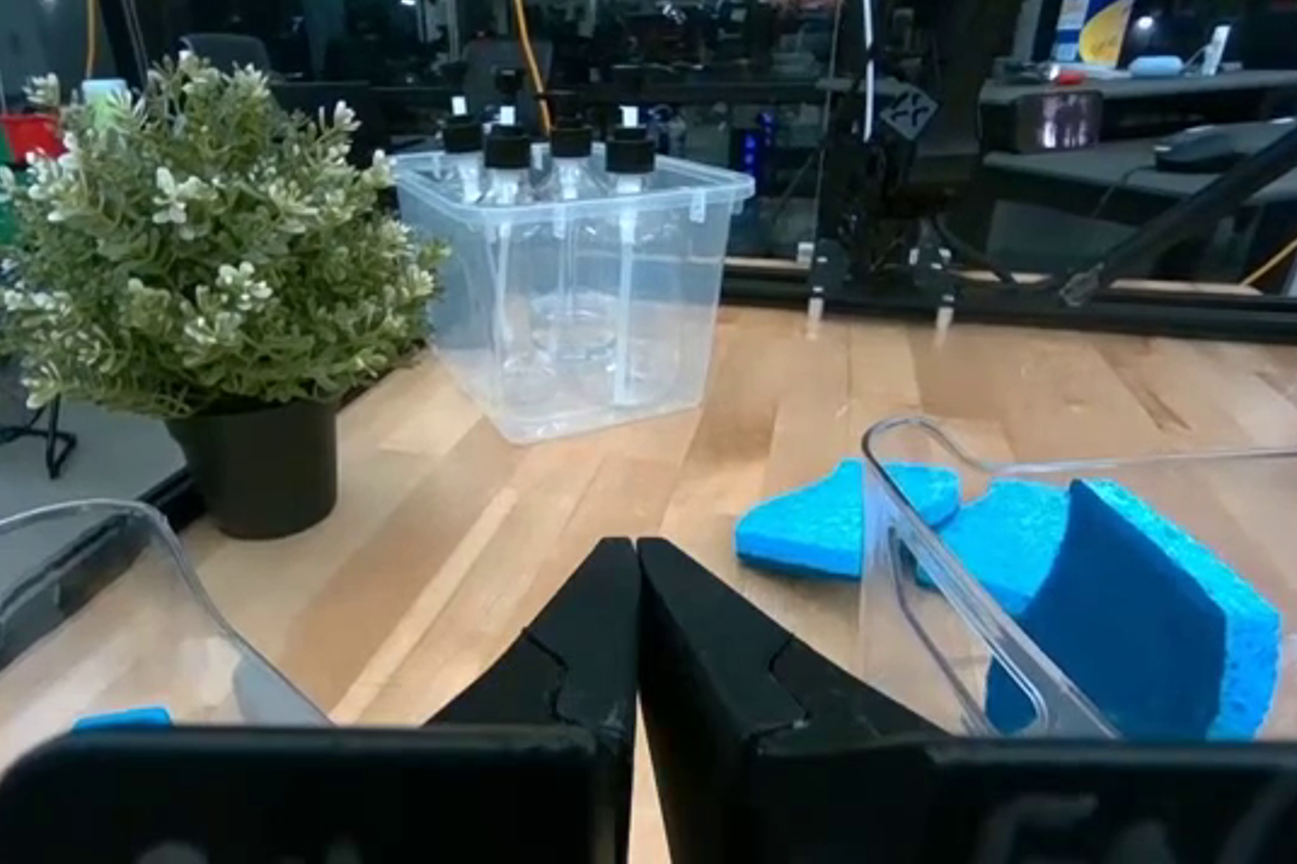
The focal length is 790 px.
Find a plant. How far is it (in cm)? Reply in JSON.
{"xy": [214, 286], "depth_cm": 30.1}
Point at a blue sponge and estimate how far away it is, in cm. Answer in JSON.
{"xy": [1145, 618], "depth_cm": 19.8}
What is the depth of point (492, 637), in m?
0.337
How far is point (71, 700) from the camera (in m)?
0.305
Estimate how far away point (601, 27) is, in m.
3.230
